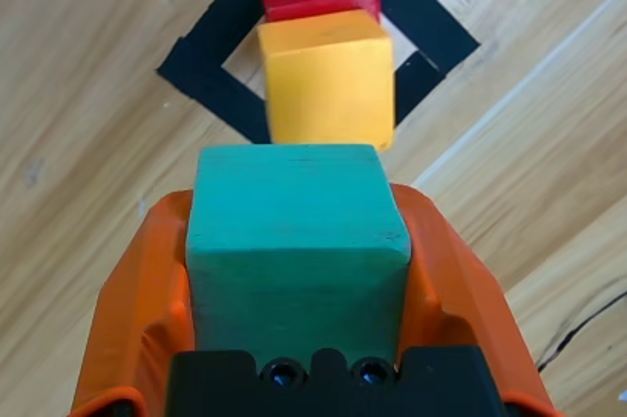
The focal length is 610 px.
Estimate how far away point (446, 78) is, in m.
0.273
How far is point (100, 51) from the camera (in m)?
0.261
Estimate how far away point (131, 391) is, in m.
0.087
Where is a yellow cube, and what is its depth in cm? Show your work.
Position in the image: (328, 63)
Edge pixels: (266, 91), (392, 77)
Size in pixels = √((392 - 266)² + (91 - 77)²) = 127 px
Real size ≈ 4.0 cm
Distance from the camera = focal length · real size / size in pixels = 610 · 4.0 / 127 = 19.2 cm
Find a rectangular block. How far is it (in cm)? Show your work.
Position in the image: (331, 282)
Edge pixels: (186, 256), (410, 256)
Size in pixels = 410 - 186 = 224 px
Real size ≈ 4.0 cm
Distance from the camera = focal length · real size / size in pixels = 610 · 4.0 / 224 = 10.9 cm
